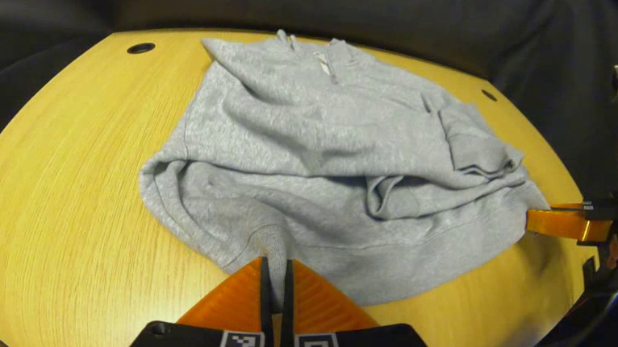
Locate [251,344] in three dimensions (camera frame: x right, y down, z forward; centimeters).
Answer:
(-1.6, 6.2, 6.4)

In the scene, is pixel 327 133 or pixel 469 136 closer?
pixel 327 133

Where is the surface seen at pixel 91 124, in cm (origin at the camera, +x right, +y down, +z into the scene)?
(-23.7, -5.8, 20.4)

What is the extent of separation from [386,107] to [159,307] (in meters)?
0.346

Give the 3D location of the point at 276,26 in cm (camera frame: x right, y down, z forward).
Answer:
(-6.2, -35.6, 46.3)

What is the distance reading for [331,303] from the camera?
0.101 m

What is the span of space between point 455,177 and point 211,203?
0.740 ft

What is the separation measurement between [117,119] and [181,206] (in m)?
0.158

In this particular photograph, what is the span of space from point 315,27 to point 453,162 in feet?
1.423

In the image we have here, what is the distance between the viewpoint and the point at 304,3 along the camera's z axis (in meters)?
0.423

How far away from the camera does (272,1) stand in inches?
16.08

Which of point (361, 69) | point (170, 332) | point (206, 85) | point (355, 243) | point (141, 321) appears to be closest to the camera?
point (170, 332)

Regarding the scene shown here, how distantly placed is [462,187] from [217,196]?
0.232 metres

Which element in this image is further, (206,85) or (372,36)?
(372,36)

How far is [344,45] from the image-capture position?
0.440 m

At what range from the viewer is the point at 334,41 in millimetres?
447

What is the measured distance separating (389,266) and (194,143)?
193 mm

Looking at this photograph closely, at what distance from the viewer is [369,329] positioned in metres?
0.074

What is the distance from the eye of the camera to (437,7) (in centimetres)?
44.4

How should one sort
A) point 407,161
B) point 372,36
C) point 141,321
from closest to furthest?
point 141,321 < point 407,161 < point 372,36

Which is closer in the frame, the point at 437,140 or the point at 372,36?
the point at 437,140

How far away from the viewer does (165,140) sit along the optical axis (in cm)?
21.4

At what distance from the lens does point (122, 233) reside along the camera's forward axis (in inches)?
5.81
